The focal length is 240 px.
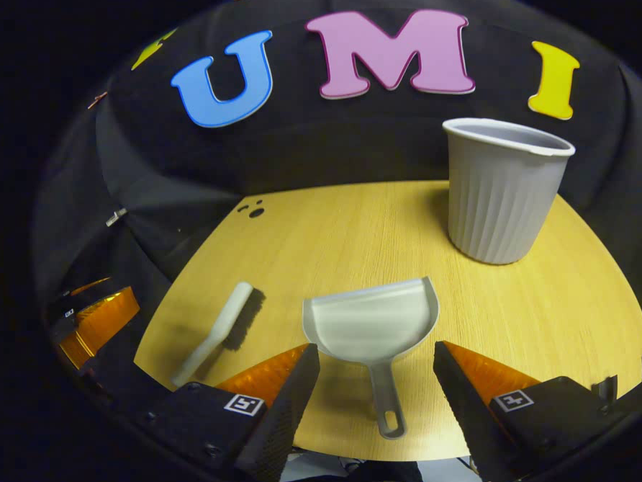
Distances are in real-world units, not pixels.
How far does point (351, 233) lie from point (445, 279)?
9.63 inches

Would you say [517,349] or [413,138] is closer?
[517,349]

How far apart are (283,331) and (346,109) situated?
0.578 meters

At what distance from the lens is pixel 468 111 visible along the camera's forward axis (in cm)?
38.6

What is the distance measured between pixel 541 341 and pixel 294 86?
31.02 inches

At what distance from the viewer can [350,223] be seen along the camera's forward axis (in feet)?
1.829

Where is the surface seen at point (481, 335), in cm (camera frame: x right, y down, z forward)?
(22.9, 16.0, 25.0)

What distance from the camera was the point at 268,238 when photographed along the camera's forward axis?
61.3cm

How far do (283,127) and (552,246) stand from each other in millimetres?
755

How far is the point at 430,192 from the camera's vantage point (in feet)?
1.867

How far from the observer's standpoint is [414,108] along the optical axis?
437mm

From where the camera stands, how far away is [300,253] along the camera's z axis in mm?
529

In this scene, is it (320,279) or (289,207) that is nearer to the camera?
(320,279)

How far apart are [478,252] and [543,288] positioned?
0.156 metres

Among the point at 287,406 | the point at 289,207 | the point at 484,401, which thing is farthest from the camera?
the point at 289,207

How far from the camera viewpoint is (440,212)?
1.628ft

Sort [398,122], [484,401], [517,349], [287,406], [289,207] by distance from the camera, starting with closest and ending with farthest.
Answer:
[484,401] < [287,406] < [517,349] < [398,122] < [289,207]

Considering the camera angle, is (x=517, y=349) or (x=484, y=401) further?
(x=517, y=349)

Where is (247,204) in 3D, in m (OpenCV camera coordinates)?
(-0.285, -0.153, 0.838)

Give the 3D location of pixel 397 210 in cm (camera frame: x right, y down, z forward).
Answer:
(19.0, -9.0, 55.0)

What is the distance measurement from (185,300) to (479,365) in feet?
2.160

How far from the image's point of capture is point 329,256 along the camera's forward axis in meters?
0.491

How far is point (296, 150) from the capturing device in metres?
0.632
